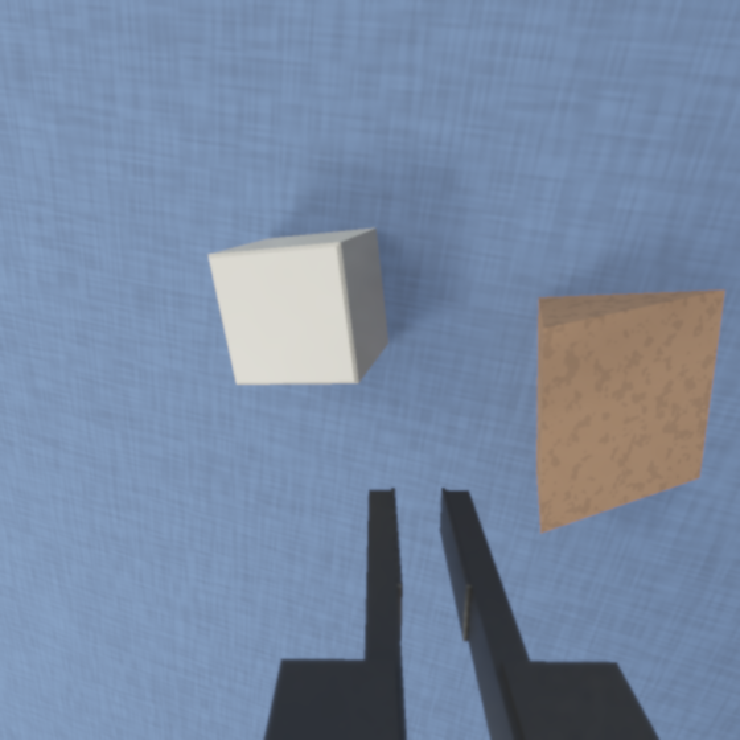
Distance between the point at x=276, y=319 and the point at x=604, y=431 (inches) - 3.8 inches
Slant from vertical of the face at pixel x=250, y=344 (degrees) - 90°
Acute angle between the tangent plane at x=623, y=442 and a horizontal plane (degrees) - 35°
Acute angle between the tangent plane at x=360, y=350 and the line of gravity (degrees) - 1°
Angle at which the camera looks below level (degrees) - 64°
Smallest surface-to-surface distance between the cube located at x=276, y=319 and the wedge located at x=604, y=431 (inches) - 1.9 inches
